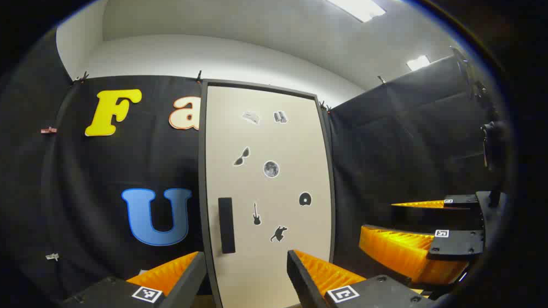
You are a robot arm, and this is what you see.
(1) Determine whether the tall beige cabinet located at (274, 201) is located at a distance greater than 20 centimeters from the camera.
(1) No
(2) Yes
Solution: (2) Yes
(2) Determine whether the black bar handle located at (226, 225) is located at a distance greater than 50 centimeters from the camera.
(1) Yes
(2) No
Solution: (2) No
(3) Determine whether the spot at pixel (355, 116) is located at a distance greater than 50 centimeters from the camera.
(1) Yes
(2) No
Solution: (1) Yes
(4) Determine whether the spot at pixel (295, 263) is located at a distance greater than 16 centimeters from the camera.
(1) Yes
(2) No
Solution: (2) No
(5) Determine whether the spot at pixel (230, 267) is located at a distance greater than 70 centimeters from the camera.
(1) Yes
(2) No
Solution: (2) No
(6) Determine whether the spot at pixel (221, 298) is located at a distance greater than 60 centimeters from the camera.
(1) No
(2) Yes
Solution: (1) No
